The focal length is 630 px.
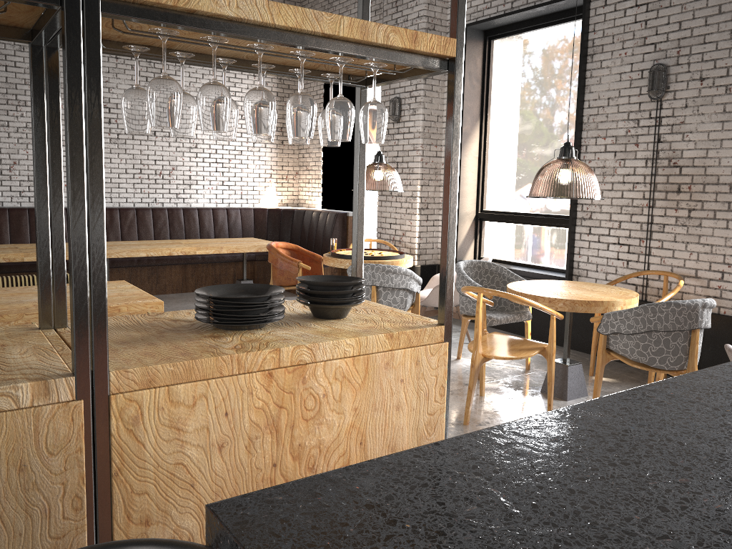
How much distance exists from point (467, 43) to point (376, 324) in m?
5.64

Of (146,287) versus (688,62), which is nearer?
(688,62)

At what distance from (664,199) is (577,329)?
1.46 meters

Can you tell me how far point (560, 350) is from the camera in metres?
6.10

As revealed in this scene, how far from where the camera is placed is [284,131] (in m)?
10.3

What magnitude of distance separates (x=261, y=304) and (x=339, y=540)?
4.31ft

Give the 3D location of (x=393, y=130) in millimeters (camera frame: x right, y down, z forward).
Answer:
(339, -1616, 7811)

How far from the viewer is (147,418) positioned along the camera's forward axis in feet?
5.54

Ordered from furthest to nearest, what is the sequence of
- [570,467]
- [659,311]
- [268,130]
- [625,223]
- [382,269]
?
[625,223] → [382,269] → [659,311] → [268,130] → [570,467]

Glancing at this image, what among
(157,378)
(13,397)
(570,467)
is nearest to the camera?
(570,467)

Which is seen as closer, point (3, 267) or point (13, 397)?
point (13, 397)

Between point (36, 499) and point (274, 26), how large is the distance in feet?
4.56

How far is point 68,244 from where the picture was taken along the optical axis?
1560mm

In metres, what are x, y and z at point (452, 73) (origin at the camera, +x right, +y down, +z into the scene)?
(0.30, -0.65, 2.17)

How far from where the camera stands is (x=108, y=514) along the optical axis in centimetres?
166

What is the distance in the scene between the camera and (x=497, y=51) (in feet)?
23.6

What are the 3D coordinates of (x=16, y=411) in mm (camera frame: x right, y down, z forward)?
(-831, 356, 1505)

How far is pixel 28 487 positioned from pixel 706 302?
12.0 feet

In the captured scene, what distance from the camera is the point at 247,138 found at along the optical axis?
10.0m

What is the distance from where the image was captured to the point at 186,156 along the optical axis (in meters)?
9.48

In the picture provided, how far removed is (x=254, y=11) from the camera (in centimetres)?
173

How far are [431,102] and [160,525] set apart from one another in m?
6.41

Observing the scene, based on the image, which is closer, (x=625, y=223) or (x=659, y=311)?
(x=659, y=311)
